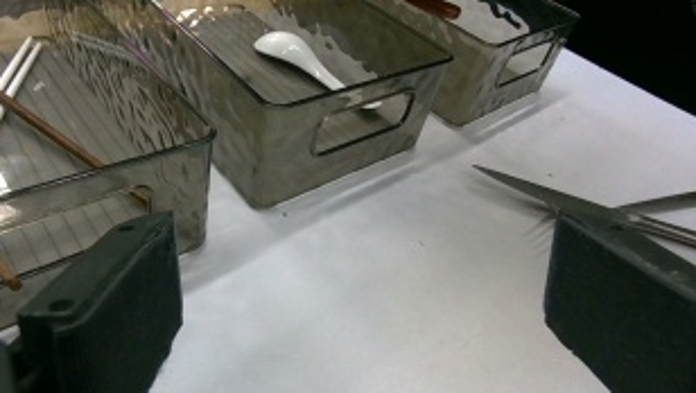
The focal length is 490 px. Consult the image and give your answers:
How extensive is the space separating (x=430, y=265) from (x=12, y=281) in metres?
0.213

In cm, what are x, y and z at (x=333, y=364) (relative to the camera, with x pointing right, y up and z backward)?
(-0.7, -8.1, -23.5)

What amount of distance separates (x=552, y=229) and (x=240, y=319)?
226 millimetres

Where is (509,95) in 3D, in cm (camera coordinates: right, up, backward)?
(14.6, 9.1, -45.2)

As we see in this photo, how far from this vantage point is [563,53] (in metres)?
0.588

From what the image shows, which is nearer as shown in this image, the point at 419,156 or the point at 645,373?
the point at 645,373

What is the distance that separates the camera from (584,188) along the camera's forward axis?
391 millimetres

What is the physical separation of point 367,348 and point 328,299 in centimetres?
3.4

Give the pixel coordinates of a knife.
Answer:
[572,204]

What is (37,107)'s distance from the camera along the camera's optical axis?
0.317 metres

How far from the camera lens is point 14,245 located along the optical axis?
239 mm

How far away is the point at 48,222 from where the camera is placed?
0.253 meters

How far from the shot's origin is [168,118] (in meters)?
0.256

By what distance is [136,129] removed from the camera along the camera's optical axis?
11.63 inches

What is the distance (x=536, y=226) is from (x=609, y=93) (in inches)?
10.67

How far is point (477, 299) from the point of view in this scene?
0.285 metres

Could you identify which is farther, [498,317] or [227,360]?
[498,317]

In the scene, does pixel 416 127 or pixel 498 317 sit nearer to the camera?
pixel 498 317
